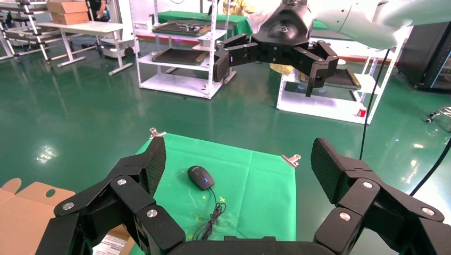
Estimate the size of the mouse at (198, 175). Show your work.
Actual size ≈ 9.0 cm
Opposite edges: (190, 167), (210, 187)
Apparent size = √((210 − 190)² + (187 − 167)²) = 28 px
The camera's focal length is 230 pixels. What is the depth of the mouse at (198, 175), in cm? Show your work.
Depth = focal length × actual size ÷ apparent size = 230 × 9.0 ÷ 28 = 73.9 cm
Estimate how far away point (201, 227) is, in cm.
61.0
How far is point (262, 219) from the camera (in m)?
0.639
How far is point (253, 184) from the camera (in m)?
0.742
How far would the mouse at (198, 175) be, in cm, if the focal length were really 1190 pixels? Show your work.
Depth = focal length × actual size ÷ apparent size = 1190 × 9.0 ÷ 28 = 382.5 cm
